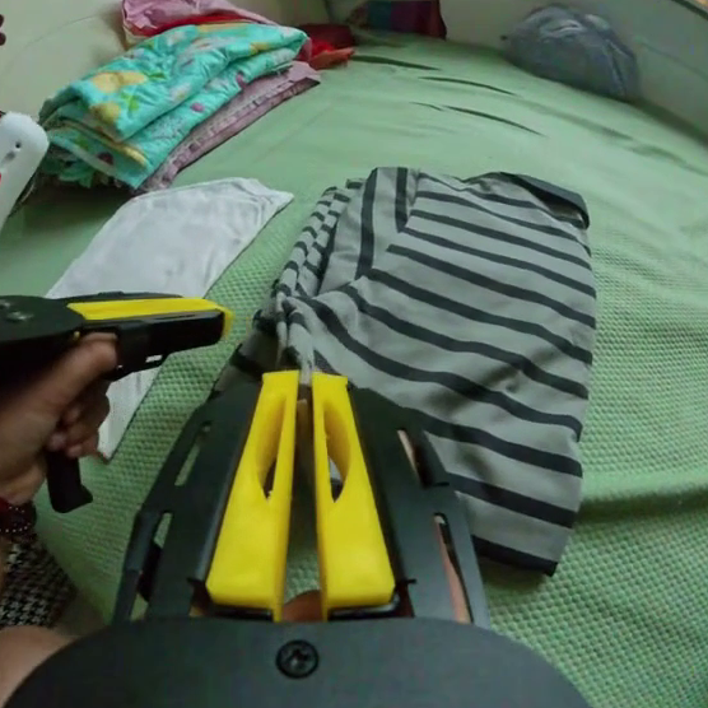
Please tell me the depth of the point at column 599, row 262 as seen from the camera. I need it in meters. 0.353
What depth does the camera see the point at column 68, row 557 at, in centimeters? 22.9
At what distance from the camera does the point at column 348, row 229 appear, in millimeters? 332
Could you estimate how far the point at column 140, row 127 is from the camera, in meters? 0.443
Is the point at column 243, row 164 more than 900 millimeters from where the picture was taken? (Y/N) N.
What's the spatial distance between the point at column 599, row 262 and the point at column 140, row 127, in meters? 0.666
